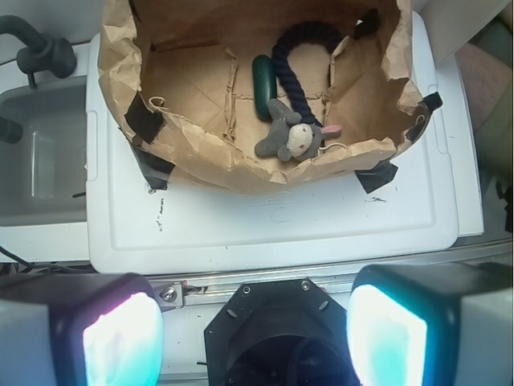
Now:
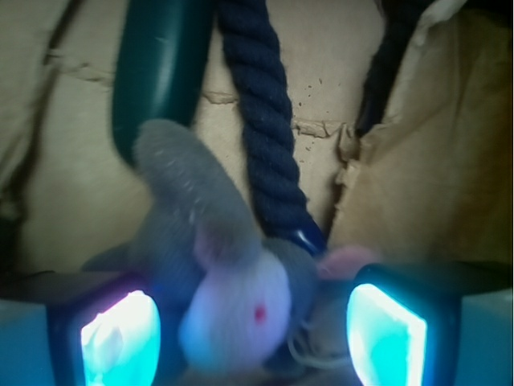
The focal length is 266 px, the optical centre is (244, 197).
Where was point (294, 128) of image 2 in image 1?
[306, 98]
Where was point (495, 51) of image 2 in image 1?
[371, 51]
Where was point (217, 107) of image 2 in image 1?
[281, 98]
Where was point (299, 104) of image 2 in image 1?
[306, 91]
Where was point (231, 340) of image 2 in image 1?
[299, 137]
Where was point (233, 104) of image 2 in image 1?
[286, 96]
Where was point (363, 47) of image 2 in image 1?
[324, 67]
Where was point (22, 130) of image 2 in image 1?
[230, 115]
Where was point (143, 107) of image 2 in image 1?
[265, 99]
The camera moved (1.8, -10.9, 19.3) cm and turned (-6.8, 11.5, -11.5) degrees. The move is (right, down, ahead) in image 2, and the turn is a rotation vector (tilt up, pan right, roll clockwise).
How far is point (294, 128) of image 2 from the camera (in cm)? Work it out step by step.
Match in image 1: (306, 98)
Lens distortion: small
Without the rotation = (306, 98) rotated by (6.8, -11.5, 11.5) degrees = (275, 74)
Disparity in y = 74 - 128 = -54 px
Pixels from centre = 74 - 197 = -123 px
Depth = (focal length * move down - pixels from centre * move ahead) / disparity = (266 * (-10.9) - (-123) * 19.3) / (-54) = (-2899.4 - (-2373.9)) / (-54) = -525.5 / (-54) = 9.7 cm
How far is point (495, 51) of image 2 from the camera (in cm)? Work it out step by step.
Match in image 1: (371, 51)
Lens distortion: too large to triangulate
Depth by eye ~ 8.6 cm
